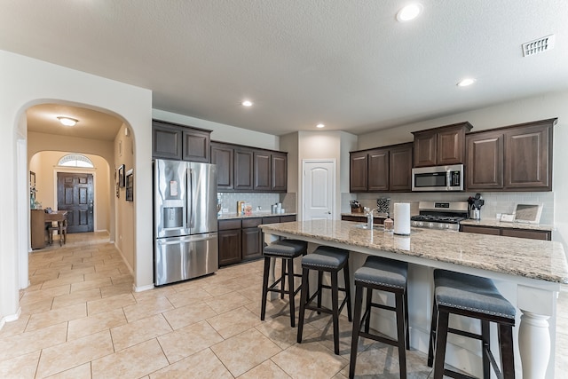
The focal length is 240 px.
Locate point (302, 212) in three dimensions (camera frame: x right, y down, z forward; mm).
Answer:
(399, 506, 5359)

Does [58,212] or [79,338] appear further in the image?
[58,212]

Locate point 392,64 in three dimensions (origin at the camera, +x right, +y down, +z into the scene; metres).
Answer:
(1.14, -1.32, 2.57)

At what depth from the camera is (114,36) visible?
2.13m

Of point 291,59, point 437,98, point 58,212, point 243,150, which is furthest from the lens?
point 58,212

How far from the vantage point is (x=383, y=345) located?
2080 millimetres

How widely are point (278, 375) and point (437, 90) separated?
3.64 metres

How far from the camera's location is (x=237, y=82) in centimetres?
302

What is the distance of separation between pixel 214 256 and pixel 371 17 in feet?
11.7

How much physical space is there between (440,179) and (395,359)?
10.1ft

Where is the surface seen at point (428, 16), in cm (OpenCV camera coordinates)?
(110, -132, 186)

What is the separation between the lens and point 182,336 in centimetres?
221

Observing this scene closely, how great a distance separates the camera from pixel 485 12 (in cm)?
182

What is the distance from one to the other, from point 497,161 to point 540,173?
1.52ft

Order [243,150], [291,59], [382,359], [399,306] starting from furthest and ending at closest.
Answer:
[243,150], [291,59], [382,359], [399,306]

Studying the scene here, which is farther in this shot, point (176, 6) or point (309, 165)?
point (309, 165)

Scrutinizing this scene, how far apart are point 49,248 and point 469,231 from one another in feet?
27.7

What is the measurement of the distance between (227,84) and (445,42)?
7.70 feet

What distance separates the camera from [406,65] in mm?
2582

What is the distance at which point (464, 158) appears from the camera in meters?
3.81

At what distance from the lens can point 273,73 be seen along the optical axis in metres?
2.79

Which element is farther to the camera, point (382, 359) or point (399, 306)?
point (382, 359)

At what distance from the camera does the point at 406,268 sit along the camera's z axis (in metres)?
1.87
